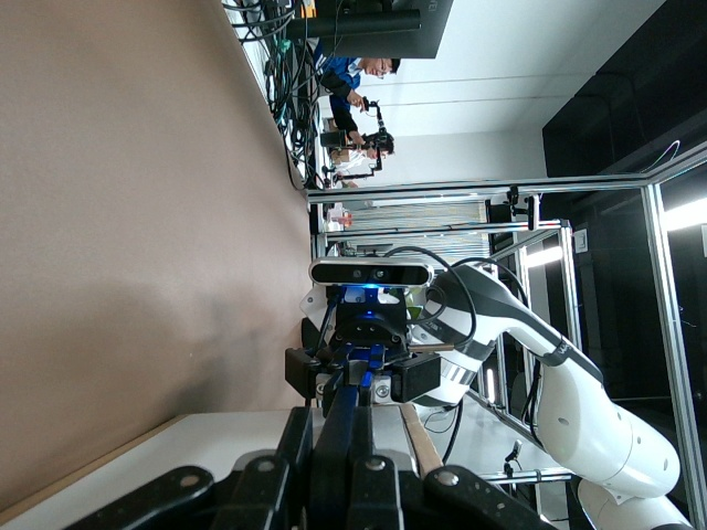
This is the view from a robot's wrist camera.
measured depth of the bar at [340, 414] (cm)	16.2
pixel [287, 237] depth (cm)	104.4
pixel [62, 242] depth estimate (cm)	25.6
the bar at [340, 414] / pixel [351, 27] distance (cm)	95.7
